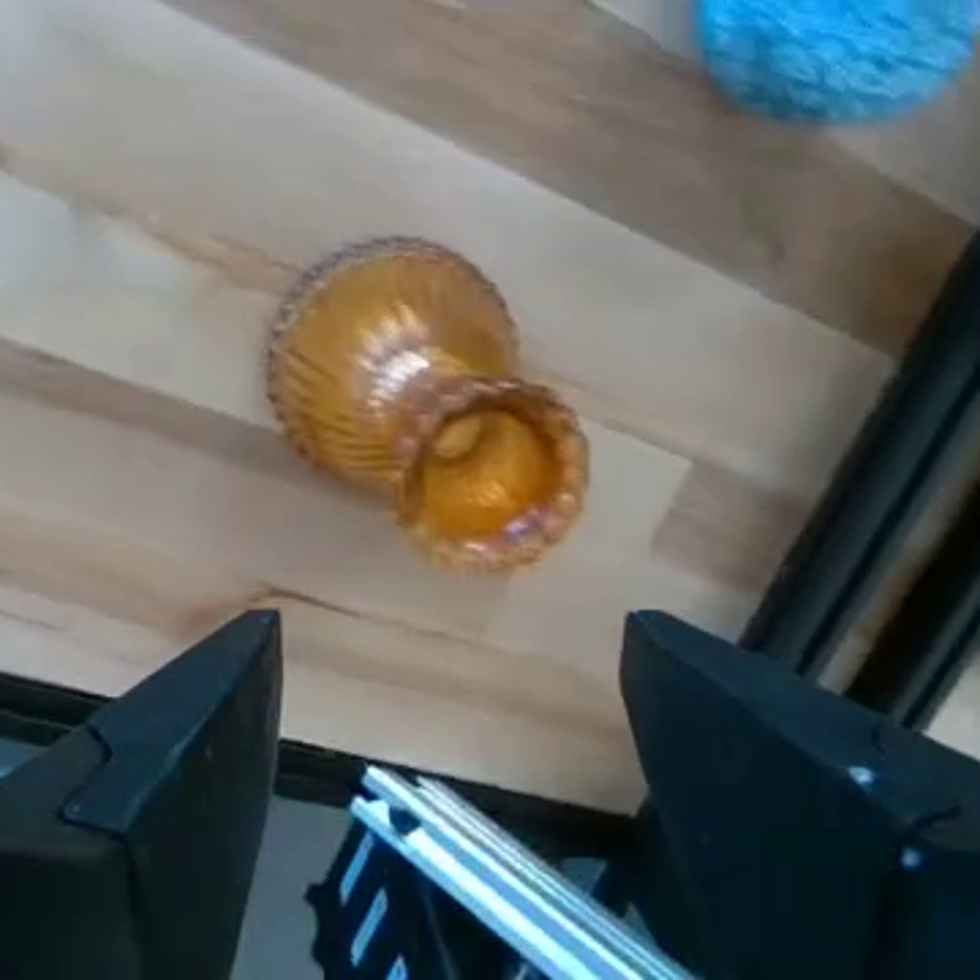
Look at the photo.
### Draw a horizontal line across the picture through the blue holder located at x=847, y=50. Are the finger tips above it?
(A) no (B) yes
(A) no

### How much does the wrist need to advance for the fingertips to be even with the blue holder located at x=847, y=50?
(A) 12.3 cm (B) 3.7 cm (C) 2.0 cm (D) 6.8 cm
(A) 12.3 cm

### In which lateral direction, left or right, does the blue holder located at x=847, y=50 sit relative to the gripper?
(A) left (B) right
(B) right

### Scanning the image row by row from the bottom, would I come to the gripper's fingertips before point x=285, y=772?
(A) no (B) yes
(A) no

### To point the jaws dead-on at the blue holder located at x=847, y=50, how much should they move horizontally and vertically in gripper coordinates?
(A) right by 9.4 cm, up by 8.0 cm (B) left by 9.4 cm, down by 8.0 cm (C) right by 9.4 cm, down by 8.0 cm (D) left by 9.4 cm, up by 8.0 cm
(A) right by 9.4 cm, up by 8.0 cm

